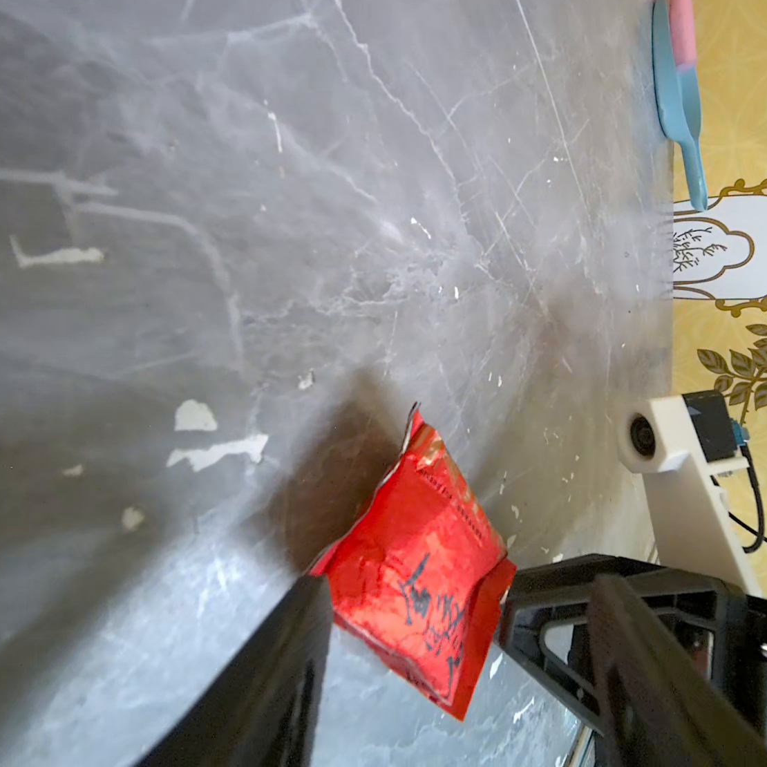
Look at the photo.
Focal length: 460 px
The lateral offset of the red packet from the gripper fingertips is 0.010 metres left.
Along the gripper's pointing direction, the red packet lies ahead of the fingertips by 0.032 metres.
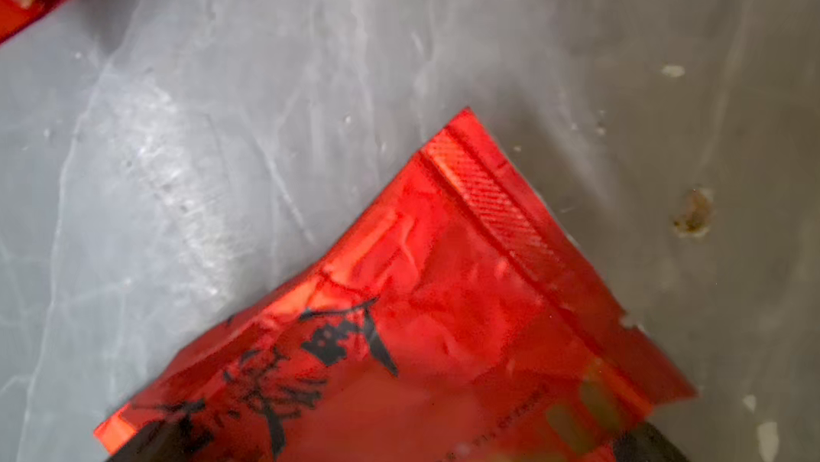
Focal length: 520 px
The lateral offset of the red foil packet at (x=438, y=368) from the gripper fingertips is 0.008 metres right.
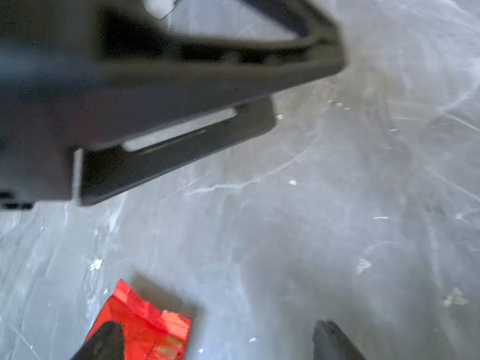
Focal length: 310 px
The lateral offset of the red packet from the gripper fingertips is 0.034 metres left.
